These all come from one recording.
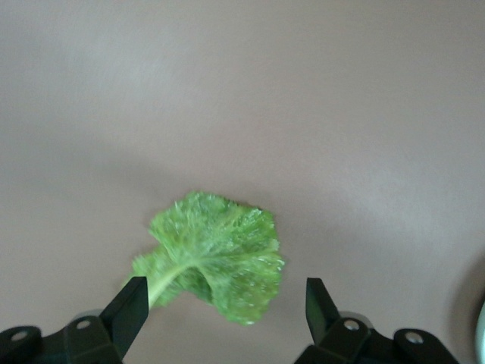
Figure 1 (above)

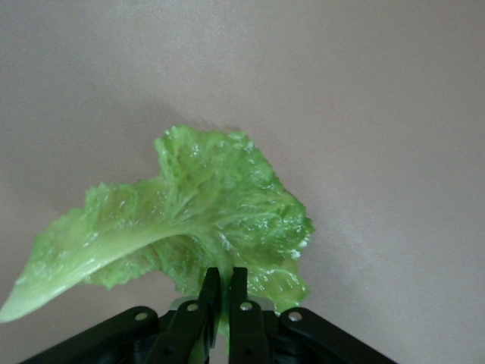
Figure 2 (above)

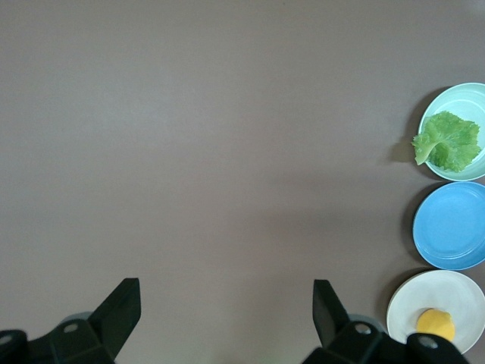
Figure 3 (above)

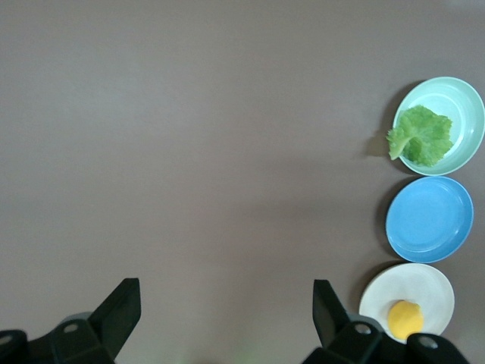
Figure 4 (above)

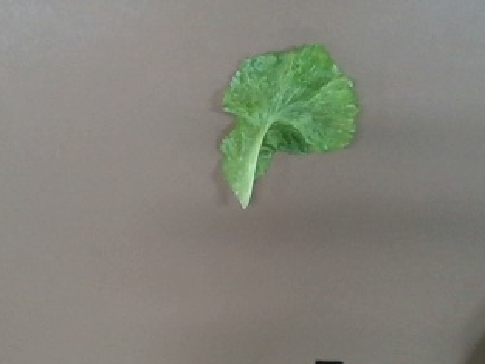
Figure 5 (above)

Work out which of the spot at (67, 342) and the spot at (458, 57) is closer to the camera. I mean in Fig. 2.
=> The closer one is the spot at (67, 342).
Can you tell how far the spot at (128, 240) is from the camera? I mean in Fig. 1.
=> 282 millimeters, roughly.
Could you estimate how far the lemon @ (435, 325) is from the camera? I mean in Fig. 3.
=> About 641 millimeters from the camera.
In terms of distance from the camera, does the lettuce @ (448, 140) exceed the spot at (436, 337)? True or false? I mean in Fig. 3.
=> True
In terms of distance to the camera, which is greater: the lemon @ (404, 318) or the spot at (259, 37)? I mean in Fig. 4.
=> The lemon @ (404, 318) is farther.
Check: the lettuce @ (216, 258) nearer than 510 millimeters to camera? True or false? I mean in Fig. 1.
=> True
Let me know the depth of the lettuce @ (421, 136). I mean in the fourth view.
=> Approximately 597 millimeters.
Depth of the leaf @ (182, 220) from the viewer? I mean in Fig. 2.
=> 148 millimeters from the camera.
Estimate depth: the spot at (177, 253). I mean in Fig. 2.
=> I'd estimate 157 millimeters.
